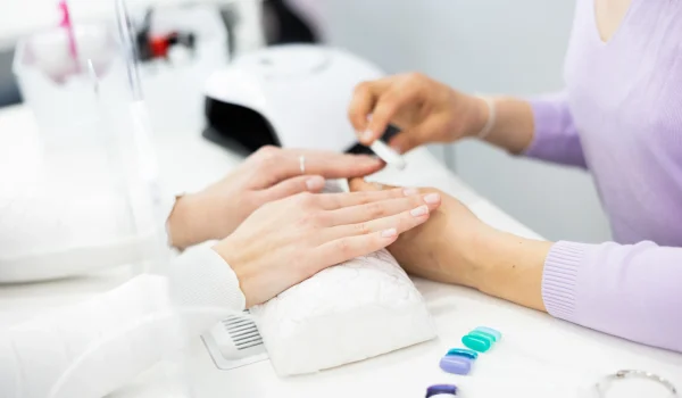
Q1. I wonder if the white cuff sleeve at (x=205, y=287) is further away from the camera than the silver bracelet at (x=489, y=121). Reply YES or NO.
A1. NO.

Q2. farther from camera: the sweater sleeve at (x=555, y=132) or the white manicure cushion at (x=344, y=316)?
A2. sweater sleeve

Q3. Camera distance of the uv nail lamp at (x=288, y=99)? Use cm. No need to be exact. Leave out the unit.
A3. 145

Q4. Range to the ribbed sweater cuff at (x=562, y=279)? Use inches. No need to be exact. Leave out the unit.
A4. 43

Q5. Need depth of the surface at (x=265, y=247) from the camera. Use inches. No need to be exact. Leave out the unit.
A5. 44

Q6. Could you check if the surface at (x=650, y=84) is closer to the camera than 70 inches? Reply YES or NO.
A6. YES.

